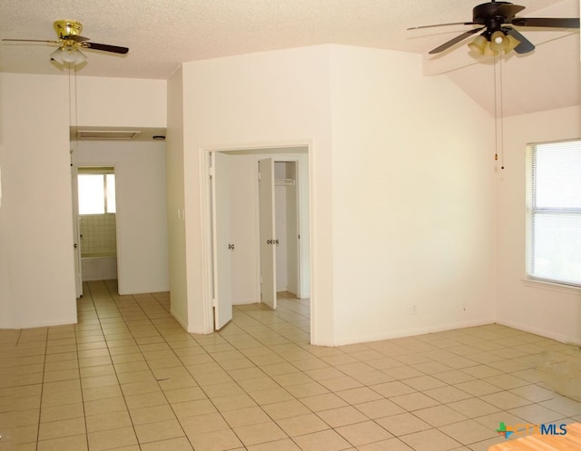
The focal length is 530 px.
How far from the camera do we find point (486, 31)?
11.6 feet

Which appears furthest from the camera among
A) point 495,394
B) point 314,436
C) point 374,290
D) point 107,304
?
point 107,304

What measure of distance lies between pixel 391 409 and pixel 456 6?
10.4 feet

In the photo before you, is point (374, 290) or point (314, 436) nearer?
point (314, 436)

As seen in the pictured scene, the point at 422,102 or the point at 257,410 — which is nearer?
the point at 257,410

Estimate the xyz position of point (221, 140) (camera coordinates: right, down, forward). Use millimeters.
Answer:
(-758, -932, 5758)

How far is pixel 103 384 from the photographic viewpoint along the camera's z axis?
14.8ft

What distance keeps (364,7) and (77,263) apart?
6005 mm

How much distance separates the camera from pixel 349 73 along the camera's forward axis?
5387 millimetres

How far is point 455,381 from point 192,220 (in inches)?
128

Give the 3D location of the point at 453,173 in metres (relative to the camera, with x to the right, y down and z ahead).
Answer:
(1.85, -0.59, 5.98)

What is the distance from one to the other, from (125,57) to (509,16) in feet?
12.8

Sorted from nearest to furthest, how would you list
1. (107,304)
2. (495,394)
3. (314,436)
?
(314,436)
(495,394)
(107,304)

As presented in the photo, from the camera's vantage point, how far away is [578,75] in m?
4.79

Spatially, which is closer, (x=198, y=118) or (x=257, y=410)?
(x=257, y=410)

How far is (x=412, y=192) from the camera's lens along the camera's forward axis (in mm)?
5762

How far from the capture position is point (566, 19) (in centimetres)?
323

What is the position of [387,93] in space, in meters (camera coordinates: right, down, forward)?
(1.03, -1.41, 5.59)

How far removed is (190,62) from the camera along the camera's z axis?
584 cm

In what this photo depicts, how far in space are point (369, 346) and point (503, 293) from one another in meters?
1.90

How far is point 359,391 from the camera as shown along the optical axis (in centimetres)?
424

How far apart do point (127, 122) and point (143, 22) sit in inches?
93.5

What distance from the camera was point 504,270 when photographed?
619cm
